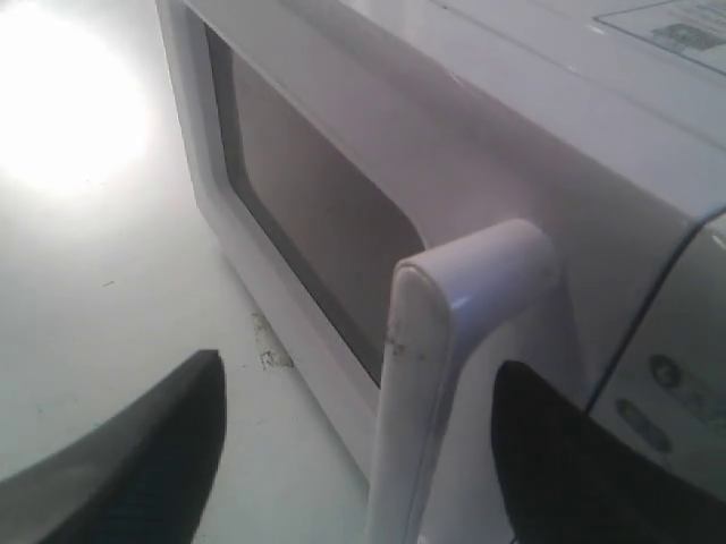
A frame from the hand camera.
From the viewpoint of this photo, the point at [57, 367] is 34 cm away.
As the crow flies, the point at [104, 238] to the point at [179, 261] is 7 cm.
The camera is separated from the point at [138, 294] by 39 cm.
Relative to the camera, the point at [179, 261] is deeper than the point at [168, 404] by 32 cm.
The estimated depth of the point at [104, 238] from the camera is 43 cm.
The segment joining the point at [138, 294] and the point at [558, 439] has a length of 35 cm.
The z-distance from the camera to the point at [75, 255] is 41 cm.
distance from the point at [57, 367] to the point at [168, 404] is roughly 30 cm
